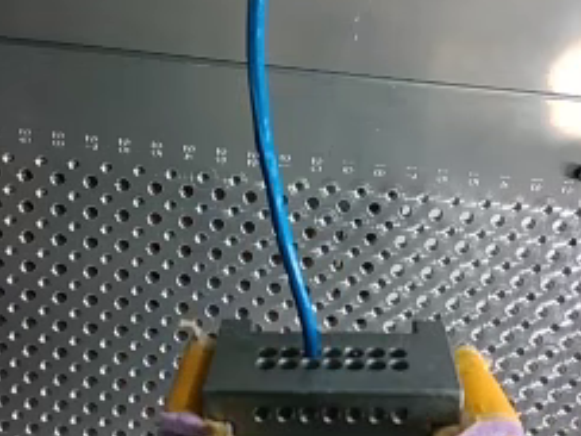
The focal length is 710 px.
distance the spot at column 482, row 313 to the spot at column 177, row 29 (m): 0.26
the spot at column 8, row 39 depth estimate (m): 0.44
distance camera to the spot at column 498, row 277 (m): 0.47
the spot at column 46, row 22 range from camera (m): 0.44
